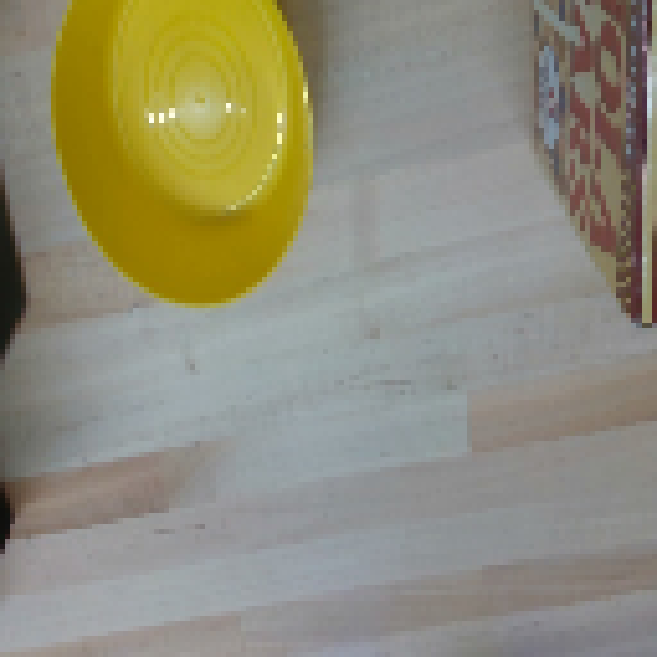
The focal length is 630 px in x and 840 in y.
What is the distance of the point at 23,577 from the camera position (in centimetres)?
48.1

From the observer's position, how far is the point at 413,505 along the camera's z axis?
444 millimetres

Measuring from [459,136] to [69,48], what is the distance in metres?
0.222

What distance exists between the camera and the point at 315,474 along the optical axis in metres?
0.439

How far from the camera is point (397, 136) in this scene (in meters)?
0.365

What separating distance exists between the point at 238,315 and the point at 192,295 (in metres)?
0.044

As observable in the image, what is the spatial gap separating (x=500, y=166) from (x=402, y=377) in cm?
11.6

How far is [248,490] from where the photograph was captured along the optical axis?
0.448 m

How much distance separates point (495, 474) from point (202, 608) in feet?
0.758

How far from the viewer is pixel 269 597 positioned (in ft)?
1.567

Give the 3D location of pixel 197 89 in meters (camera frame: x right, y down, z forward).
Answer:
(-0.079, -0.107, 0.384)

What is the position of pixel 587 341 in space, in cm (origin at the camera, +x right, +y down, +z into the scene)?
(16.2, 0.7, 40.0)

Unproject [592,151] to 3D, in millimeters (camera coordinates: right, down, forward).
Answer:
(115, -58, 280)

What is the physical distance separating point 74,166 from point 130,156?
0.118 feet

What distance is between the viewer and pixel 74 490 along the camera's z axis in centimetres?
45.6

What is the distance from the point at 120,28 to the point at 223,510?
24.8 cm

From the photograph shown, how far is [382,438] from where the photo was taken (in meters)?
0.428

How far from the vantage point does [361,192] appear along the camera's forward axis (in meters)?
0.376
